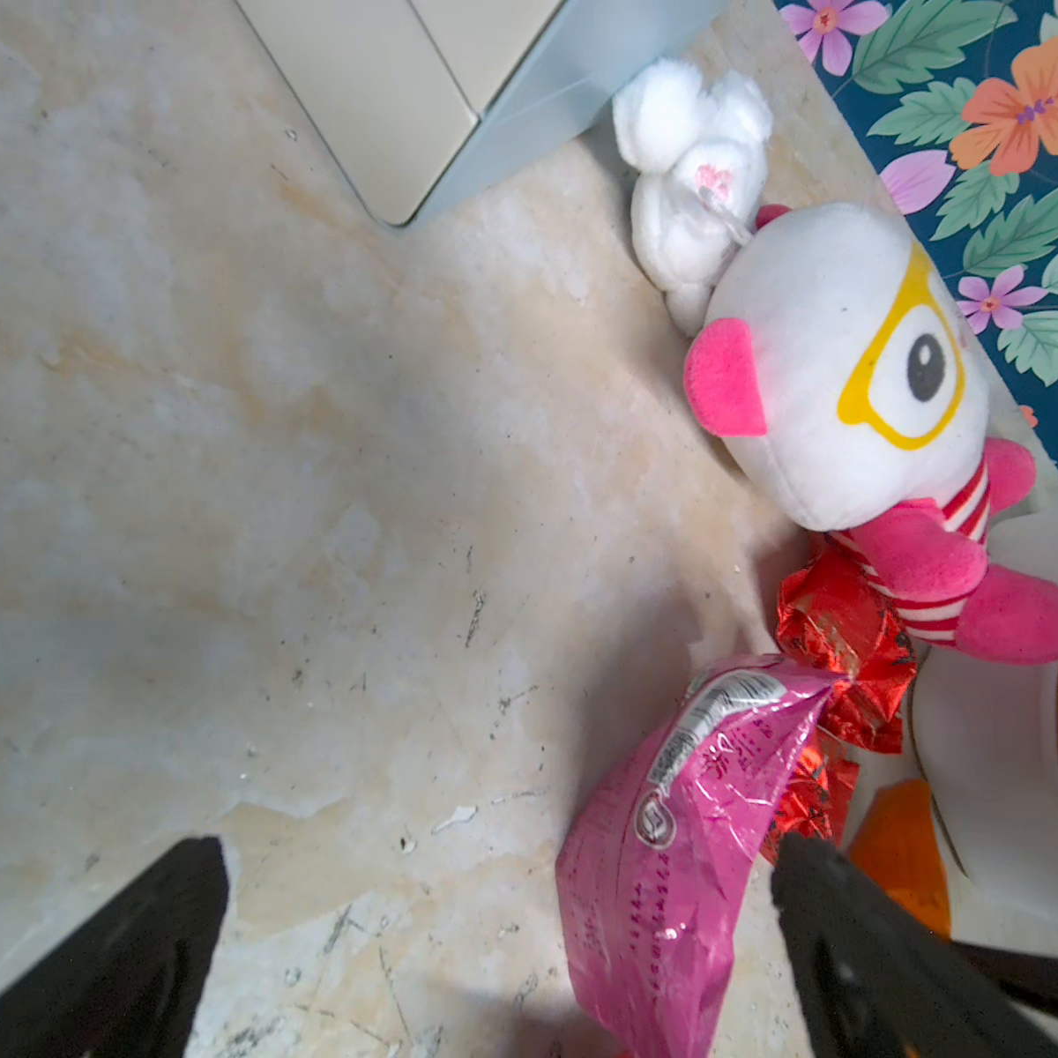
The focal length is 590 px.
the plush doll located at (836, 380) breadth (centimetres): 8.5
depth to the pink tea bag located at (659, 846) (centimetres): 16.2
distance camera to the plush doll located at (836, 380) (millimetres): 190
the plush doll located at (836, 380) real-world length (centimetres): 18.5
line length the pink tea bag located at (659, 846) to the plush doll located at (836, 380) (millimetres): 144
